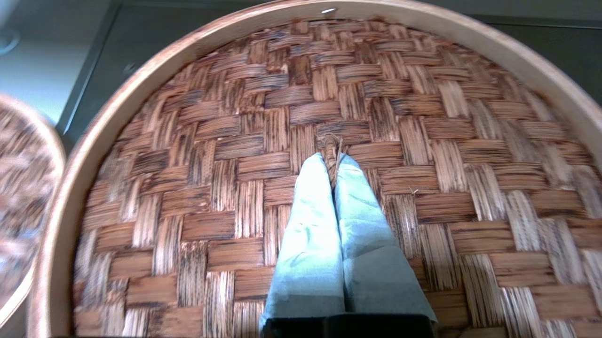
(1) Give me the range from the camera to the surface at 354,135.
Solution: I'd say 17.6 cm.
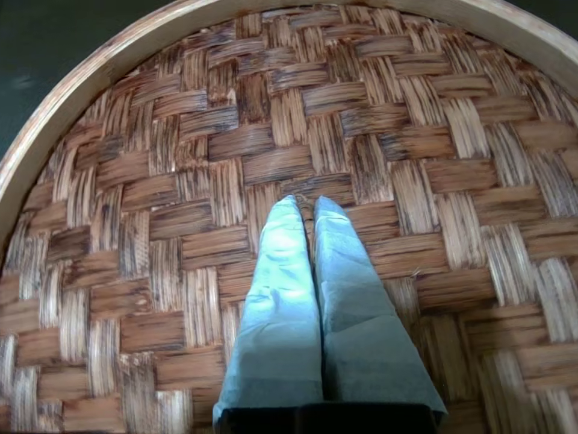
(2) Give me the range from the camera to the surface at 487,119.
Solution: I'd say 17.0 cm.
